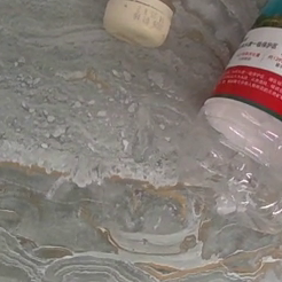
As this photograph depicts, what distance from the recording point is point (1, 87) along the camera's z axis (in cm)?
22.1

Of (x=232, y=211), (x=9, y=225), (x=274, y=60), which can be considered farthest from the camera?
(x=232, y=211)

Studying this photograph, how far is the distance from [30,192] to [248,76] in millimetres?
113

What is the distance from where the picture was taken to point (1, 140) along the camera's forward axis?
218 millimetres

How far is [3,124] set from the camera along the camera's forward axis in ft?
0.720

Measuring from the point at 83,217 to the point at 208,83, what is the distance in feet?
0.313

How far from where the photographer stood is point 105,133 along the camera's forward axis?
228 millimetres

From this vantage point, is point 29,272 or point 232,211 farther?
point 232,211

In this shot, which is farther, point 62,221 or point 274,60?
point 62,221

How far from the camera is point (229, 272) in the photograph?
0.763ft

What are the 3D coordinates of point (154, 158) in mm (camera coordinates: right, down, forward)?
(7, 9, 232)

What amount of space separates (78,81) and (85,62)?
1.1 centimetres

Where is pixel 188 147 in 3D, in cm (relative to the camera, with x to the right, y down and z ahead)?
(2.5, 0.3, 23.6)

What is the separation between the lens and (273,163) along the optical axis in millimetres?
185

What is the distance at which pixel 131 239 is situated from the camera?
22.5 centimetres

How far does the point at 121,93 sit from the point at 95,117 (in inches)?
0.72

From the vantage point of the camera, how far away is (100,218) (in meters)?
0.223

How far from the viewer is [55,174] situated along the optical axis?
221mm

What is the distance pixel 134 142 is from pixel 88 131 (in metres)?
0.023

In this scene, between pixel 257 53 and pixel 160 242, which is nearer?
pixel 257 53

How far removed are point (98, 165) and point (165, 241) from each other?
0.050 metres

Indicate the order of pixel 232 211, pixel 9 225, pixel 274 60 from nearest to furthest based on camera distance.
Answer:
pixel 274 60 → pixel 9 225 → pixel 232 211

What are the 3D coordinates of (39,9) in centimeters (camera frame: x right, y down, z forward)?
(-5.1, -6.7, 23.0)
